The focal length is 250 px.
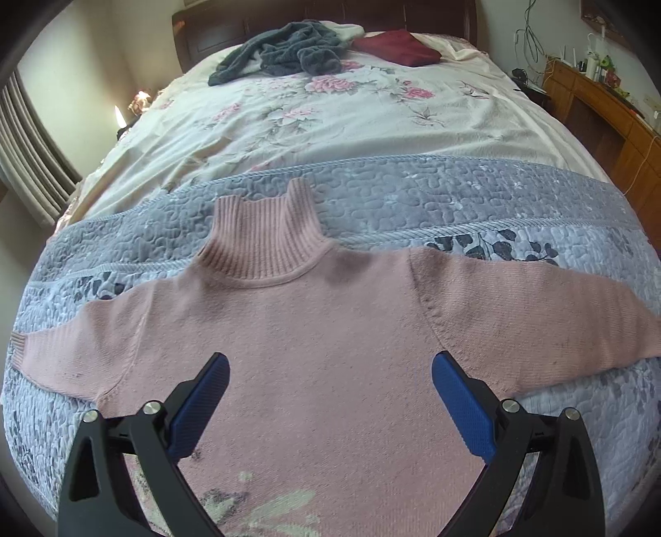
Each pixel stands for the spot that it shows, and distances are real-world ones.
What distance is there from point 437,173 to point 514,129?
329mm

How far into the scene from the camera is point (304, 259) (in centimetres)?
28.6

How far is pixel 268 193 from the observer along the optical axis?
37.6 centimetres

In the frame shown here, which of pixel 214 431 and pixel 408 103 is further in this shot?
pixel 408 103

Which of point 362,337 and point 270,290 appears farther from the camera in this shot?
point 270,290

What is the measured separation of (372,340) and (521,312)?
0.164 m

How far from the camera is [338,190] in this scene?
0.359m

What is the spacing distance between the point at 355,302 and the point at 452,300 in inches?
4.02

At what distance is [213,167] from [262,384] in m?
0.389

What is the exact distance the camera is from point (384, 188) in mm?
346

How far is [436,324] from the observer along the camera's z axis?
0.229m

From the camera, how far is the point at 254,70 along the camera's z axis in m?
0.690

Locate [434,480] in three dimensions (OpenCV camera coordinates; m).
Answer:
(0.088, 0.169, 0.151)

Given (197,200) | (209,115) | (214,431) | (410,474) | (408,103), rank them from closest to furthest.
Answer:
(410,474)
(214,431)
(197,200)
(408,103)
(209,115)

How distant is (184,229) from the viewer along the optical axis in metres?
0.339

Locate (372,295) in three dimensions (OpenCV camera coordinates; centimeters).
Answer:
(4.4, 1.5, 25.9)

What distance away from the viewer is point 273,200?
1.175 ft
